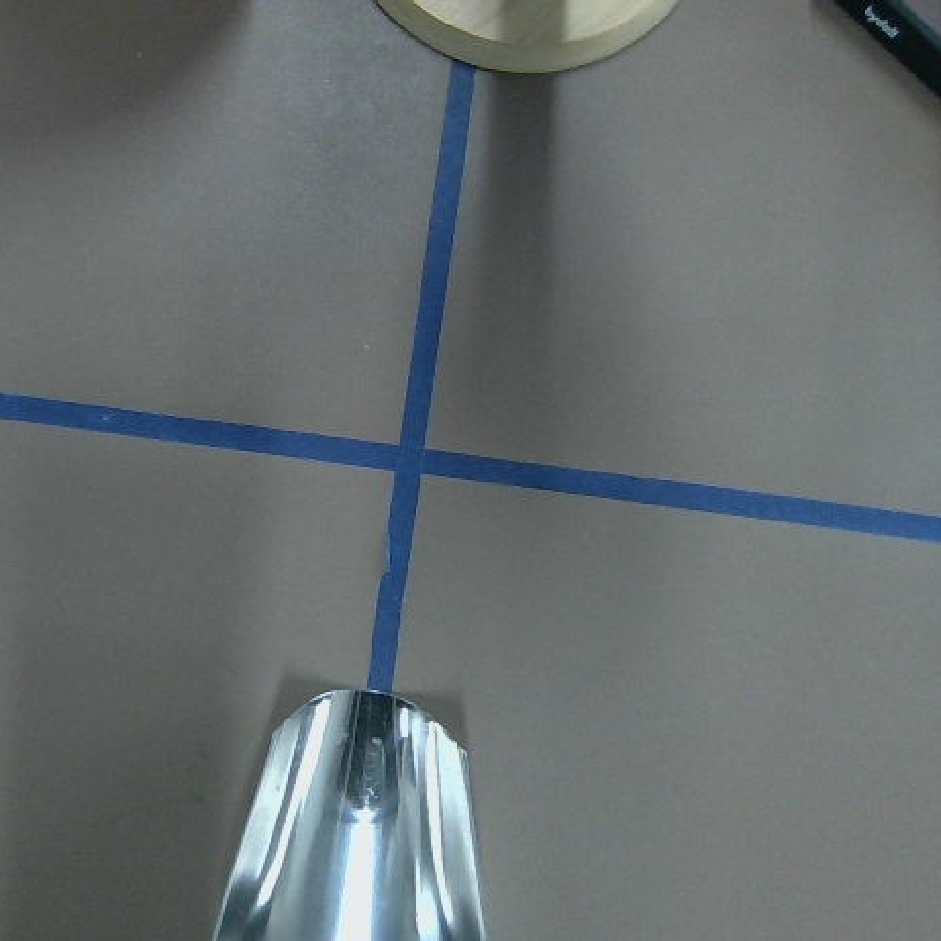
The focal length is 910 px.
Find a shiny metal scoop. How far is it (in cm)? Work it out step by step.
Position in the image: (359, 851)
Endpoints: (249, 815), (471, 815)
Size in pixels = 471 - 249 = 222 px
Real size ≈ 8.1 cm
Distance = focal length × real size / size in pixels = 910 × 8.1 / 222 = 33.2 cm
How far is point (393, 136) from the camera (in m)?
0.357
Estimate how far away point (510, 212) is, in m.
0.356
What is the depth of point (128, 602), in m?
0.347
